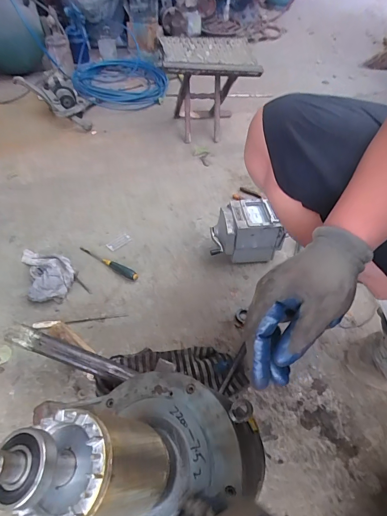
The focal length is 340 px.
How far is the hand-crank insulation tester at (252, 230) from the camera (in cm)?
84.9
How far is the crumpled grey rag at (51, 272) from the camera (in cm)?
81.0
